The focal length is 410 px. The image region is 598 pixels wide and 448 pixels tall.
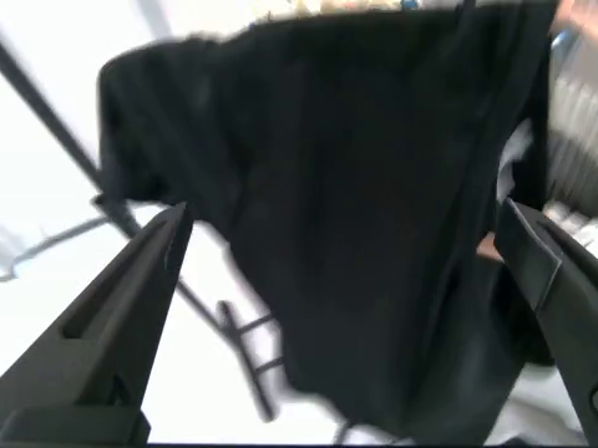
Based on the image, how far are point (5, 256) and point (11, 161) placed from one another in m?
0.376

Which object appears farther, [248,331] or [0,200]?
[0,200]

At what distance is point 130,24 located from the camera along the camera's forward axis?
117.6cm

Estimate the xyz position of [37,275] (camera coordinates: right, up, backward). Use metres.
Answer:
(-0.945, -0.188, -1.485)

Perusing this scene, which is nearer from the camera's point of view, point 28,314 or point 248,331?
point 248,331

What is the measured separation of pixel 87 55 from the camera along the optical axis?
1.189 m

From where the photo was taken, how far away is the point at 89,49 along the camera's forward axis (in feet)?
3.864

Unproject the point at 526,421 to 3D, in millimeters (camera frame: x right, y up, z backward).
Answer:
(442, -384, -758)

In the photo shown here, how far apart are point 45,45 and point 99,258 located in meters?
0.714

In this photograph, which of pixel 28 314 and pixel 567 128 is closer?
pixel 567 128

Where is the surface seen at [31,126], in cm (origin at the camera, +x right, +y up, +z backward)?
(-81.0, 29.7, -124.4)

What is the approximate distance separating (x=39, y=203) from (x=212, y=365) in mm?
863

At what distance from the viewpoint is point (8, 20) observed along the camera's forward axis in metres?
1.054

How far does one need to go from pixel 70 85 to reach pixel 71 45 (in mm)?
122

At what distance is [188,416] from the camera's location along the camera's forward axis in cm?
110.1

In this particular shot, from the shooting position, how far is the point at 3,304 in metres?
1.429

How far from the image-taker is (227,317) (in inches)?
48.45

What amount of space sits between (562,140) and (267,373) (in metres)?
1.054

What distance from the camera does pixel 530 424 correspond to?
2.467ft

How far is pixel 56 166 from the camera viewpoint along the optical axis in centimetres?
137.3

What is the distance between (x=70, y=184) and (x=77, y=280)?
0.339 metres
